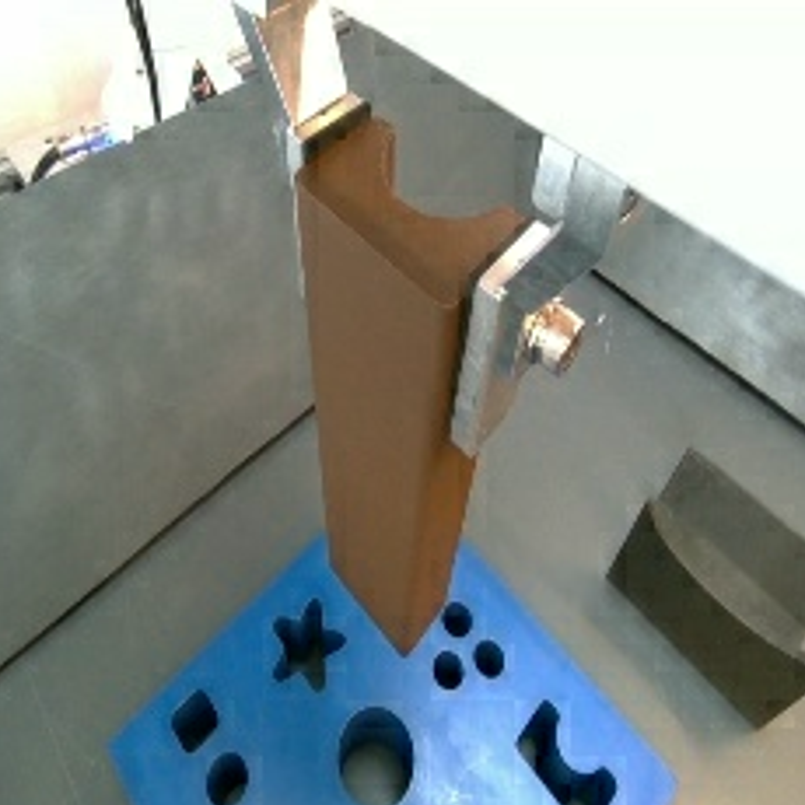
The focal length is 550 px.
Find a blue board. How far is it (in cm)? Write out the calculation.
Location: (488, 747)
Endpoints: (138, 717), (617, 717)
Size in pixels = 617 - 138 = 479 px
True size: about 27.5 cm
Distance = focal length * true size / size in pixels = 550 * 27.5 / 479 = 31.6 cm
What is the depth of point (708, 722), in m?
0.362
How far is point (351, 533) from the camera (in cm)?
20.2
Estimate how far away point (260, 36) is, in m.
0.118
